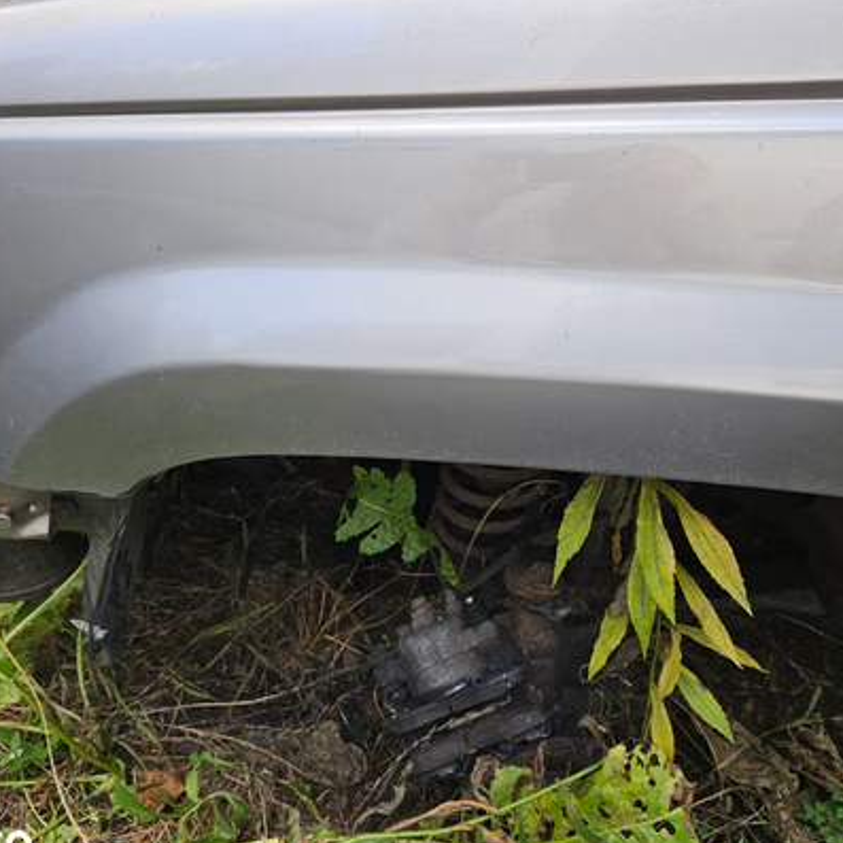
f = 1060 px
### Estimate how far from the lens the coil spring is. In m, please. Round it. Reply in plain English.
It's 1.01 metres away.

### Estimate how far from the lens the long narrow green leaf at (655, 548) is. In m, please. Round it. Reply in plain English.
It's 0.84 metres away.

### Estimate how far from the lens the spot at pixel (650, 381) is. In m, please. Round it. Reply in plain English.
It's 0.68 metres away.

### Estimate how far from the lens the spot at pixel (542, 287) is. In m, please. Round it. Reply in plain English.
It's 0.69 metres away.

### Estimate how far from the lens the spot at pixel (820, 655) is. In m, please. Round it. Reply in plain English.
It's 1.17 metres away.

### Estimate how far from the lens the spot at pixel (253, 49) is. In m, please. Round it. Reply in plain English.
It's 0.69 metres away.

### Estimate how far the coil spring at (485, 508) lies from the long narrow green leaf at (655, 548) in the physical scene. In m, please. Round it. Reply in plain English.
That's roughly 0.22 metres.

